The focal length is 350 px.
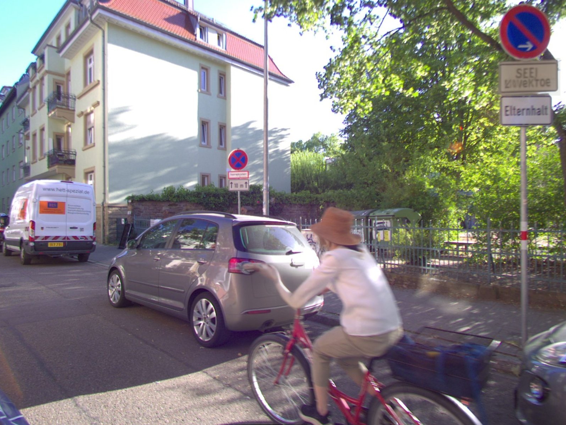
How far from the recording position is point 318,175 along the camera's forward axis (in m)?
29.0

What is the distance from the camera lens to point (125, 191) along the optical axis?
18.2m

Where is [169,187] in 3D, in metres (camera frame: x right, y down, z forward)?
(-6.56, -1.41, 20.11)

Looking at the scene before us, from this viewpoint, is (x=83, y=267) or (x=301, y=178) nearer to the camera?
(x=83, y=267)

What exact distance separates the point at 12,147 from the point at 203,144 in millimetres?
26318

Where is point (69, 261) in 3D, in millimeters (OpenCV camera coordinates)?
(-7783, 1720, 12510)

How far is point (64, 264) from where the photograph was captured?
1132 centimetres

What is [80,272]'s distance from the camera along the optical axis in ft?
31.2

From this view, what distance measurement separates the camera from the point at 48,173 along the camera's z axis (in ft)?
73.9

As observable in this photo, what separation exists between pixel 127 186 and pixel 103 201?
138 cm

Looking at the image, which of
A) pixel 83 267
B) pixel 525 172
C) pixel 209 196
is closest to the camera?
pixel 525 172

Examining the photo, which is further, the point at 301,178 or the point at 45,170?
the point at 301,178

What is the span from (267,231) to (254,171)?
804 inches

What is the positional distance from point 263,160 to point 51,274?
6.27m

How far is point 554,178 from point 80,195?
517 inches

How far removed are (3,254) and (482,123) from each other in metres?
22.2

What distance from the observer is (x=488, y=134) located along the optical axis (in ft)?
56.7

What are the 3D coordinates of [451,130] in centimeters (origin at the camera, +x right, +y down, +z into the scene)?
(730, -347, 1566)

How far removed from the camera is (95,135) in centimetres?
1865

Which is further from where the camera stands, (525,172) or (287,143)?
(287,143)

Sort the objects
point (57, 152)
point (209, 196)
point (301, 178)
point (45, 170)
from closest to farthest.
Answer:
1. point (209, 196)
2. point (57, 152)
3. point (45, 170)
4. point (301, 178)

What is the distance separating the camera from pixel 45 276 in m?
8.58

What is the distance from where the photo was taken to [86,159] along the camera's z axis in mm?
19629
